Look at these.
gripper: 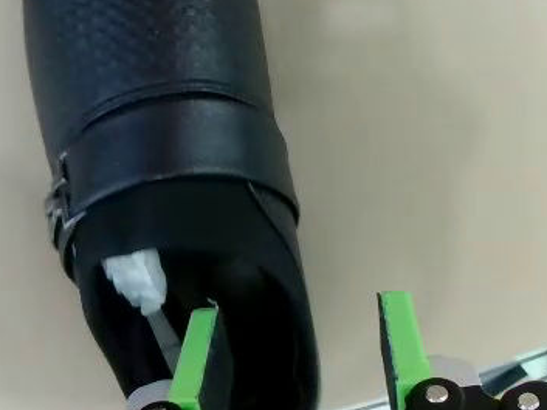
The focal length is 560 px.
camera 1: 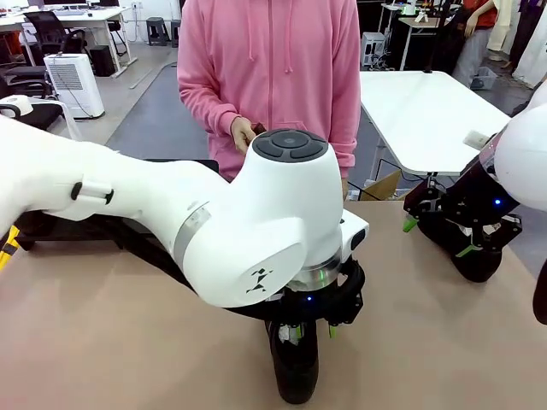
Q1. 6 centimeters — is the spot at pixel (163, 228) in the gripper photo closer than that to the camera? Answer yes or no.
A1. no

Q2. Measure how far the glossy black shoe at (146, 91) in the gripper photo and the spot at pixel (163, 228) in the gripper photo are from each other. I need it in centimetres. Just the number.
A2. 3.9

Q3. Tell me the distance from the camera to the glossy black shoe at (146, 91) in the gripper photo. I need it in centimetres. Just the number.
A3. 14.9

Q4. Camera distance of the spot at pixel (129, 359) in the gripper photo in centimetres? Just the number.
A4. 15.4

